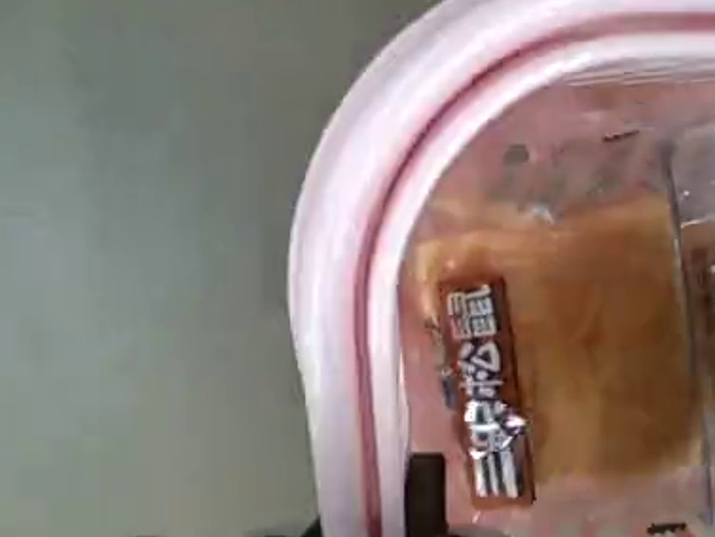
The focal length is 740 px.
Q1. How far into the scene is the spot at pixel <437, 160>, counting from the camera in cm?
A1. 9.3

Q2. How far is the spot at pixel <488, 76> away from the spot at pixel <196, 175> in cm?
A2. 28.5

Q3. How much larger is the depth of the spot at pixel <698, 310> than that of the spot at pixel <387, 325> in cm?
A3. 13.5

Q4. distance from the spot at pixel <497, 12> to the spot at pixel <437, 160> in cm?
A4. 2.0

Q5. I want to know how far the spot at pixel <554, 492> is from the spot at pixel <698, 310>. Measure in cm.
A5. 7.8

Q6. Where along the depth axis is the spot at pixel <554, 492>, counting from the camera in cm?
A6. 24.5

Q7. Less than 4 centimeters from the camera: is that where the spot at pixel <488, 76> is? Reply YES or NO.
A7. NO

